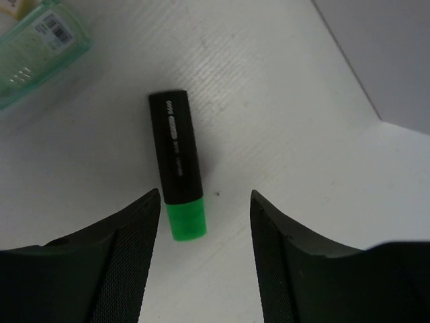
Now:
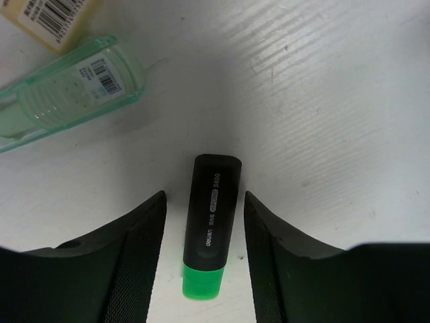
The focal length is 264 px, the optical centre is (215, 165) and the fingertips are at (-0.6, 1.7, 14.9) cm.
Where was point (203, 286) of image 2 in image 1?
[189, 222]
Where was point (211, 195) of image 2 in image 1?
[169, 122]
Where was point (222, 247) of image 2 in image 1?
[193, 174]
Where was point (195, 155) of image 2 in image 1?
[146, 94]
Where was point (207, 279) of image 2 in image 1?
[191, 213]
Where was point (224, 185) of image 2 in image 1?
[177, 110]
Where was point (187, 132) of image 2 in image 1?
[136, 75]
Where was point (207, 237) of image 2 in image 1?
[177, 166]
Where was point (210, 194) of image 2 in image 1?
[168, 121]
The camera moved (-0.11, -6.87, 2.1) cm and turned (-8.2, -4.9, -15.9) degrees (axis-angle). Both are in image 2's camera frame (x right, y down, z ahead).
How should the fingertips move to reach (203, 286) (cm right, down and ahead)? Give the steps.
Same point in image 1: (189, 222)
Lens distortion: small
Corrected for the turn = (189, 222) rotated by (8.2, 4.9, 15.9) degrees = (203, 178)
Shift in y = 178 - 286 = -108 px
Pixels from centre = 178 - 165 = 13 px
Depth = (focal length * move down - pixels from centre * move ahead) / shift = (264 * (-6.87) - 13 * 2.1) / (-108) = (-1813.68 - 27.3) / (-108) = -1840.98 / (-108) = 17.0 cm
Right of the camera = (x - centre x) * depth / focal length = (203 - 215) * 17.0 / 264 = -0.8 cm
Down from the camera = (y - centre y) * depth / focal length = (286 - 165) * 17.0 / 264 = 7.8 cm
Offset = (right, down, depth) - fingertips = (-0.8, 7.8, 17.0) - (-0.6, 1.7, 14.9) = (-0.2, 6.1, 2.1) cm
Would the fingertips close on that exact spot? no
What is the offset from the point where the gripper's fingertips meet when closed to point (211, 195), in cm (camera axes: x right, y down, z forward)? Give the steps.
Same point in image 1: (169, 122)
Lens distortion: small
Corrected for the turn = (169, 122) rotated by (8.2, 4.9, 15.9) degrees = (210, 75)
Shift in y = 75 - 195 = -120 px
Pixels from centre = 75 - 165 = -90 px
Depth = (focal length * move down - pixels from centre * move ahead) / shift = (264 * (-6.87) - (-90) * 2.1) / (-120) = (-1813.68 - (-189)) / (-120) = -1624.68 / (-120) = 13.5 cm
Right of the camera = (x - centre x) * depth / focal length = (211 - 215) * 13.5 / 264 = -0.2 cm
Down from the camera = (y - centre y) * depth / focal length = (195 - 165) * 13.5 / 264 = 1.5 cm
Offset = (right, down, depth) - fingertips = (-0.2, 1.5, 13.5) - (-0.6, 1.7, 14.9) = (0.4, -0.2, -1.4) cm
Would the fingertips close on that exact spot? maybe
